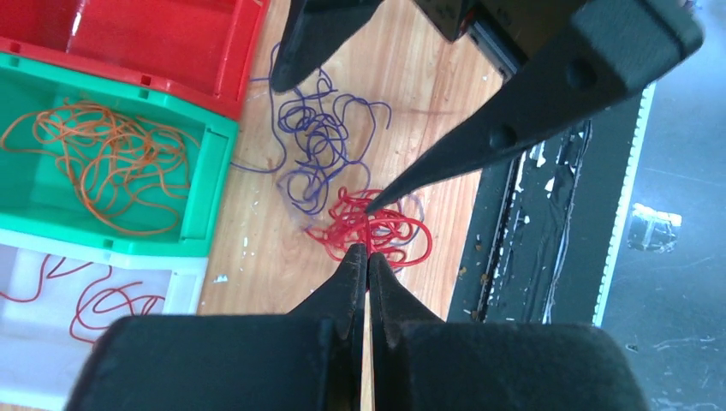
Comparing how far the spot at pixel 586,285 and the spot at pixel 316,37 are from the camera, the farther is the spot at pixel 586,285.
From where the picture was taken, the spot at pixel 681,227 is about 399 mm away.
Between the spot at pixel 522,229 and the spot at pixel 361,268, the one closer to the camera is the spot at pixel 361,268.
